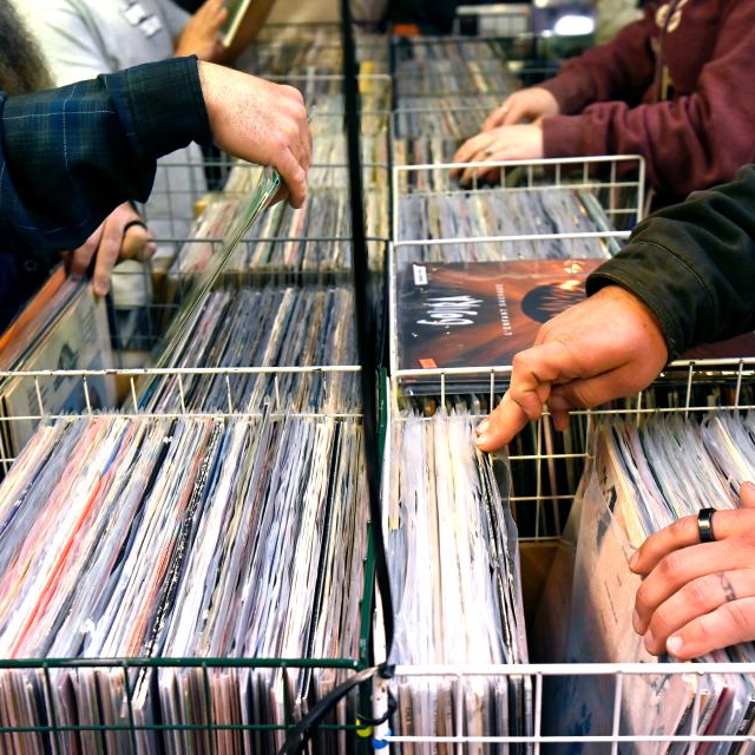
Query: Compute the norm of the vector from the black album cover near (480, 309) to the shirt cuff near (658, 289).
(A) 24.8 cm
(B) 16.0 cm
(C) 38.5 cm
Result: A
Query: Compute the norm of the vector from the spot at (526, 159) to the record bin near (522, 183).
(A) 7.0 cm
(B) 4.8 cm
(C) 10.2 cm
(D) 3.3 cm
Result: C
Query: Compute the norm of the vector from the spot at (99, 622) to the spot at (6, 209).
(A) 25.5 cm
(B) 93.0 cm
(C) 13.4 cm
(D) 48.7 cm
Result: D
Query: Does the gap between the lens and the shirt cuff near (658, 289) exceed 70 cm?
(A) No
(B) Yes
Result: B
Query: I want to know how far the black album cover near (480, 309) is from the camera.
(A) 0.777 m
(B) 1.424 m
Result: B
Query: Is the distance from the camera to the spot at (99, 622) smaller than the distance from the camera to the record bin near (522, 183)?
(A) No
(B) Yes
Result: B
